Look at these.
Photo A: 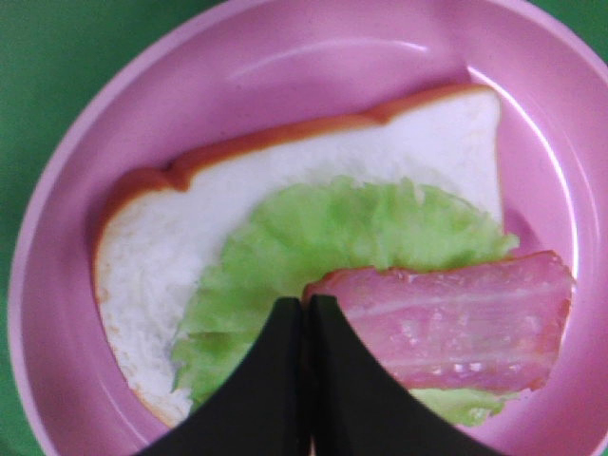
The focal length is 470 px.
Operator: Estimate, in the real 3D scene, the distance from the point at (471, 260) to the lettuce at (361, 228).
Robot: 3.8 cm.
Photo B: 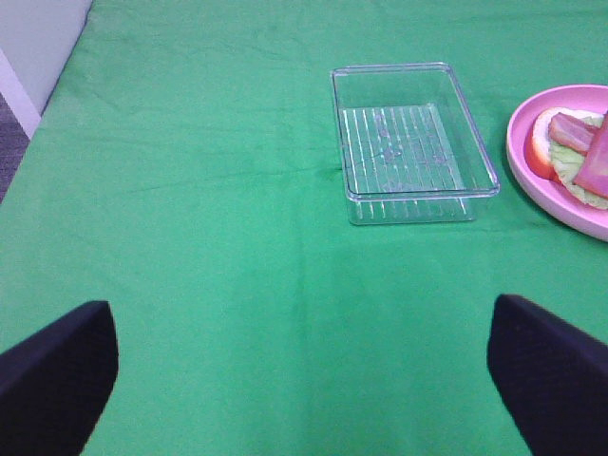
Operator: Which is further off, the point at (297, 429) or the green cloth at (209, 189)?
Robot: The green cloth at (209, 189).
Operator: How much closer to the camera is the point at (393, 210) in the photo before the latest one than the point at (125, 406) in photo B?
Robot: 20.3 cm.
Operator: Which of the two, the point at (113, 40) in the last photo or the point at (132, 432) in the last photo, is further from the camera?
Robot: The point at (113, 40) in the last photo.
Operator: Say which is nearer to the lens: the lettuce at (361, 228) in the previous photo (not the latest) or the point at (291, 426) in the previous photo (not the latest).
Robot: The point at (291, 426) in the previous photo (not the latest).
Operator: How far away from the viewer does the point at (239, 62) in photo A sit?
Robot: 13.3 cm.
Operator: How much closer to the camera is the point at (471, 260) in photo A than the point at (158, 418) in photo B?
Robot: 19.0 cm.
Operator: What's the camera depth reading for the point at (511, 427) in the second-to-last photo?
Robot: 19.0 cm.
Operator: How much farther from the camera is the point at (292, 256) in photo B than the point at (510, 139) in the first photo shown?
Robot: 26.3 cm.
